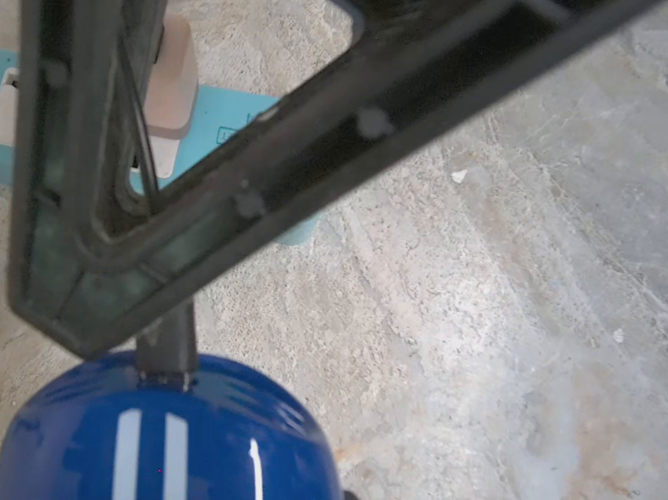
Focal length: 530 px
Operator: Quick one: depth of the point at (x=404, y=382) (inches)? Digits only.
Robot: 9.2
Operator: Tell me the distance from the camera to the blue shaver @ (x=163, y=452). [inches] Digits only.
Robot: 2.6
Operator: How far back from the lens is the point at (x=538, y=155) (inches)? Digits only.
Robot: 10.6
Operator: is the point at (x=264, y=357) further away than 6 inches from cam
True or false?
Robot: True
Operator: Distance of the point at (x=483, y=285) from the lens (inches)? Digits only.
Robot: 9.8
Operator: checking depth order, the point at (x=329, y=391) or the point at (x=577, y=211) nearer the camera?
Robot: point at (x=329, y=391)
